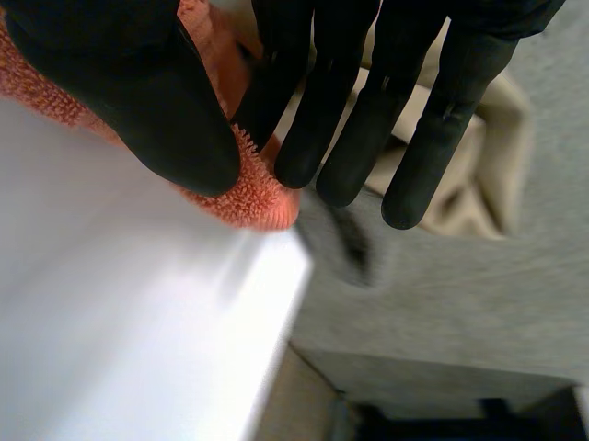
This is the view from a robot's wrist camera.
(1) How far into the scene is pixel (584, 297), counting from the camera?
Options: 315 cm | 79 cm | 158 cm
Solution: 79 cm
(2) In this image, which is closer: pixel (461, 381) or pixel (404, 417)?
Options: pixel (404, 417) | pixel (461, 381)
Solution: pixel (461, 381)
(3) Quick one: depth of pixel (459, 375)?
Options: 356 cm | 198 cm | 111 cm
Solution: 111 cm
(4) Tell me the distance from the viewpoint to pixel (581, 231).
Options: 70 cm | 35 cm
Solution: 70 cm
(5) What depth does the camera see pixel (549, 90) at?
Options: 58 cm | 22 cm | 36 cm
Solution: 58 cm
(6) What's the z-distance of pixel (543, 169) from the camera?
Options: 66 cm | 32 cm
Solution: 66 cm
